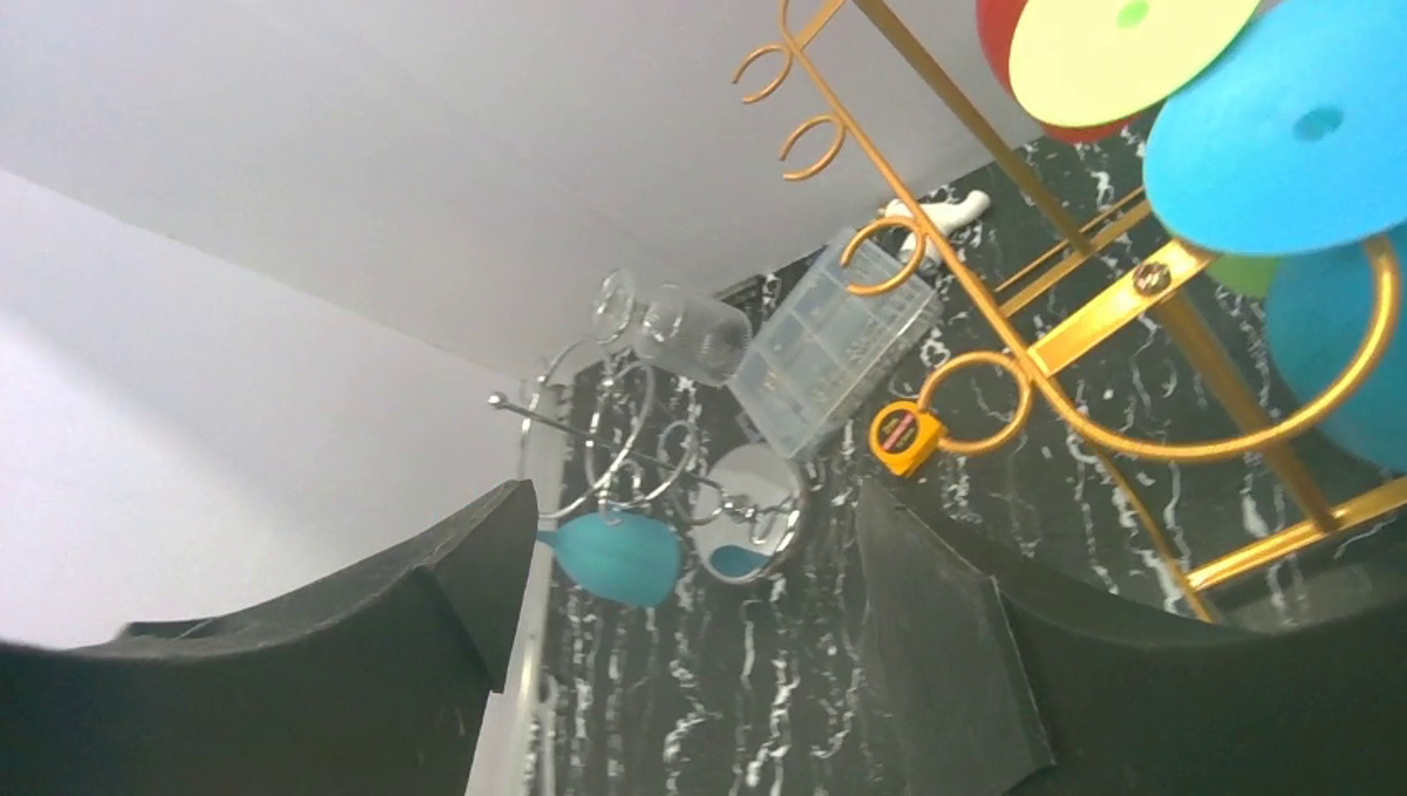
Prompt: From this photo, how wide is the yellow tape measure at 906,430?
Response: 2.3 inches

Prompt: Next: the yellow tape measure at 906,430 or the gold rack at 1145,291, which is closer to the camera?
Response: The gold rack

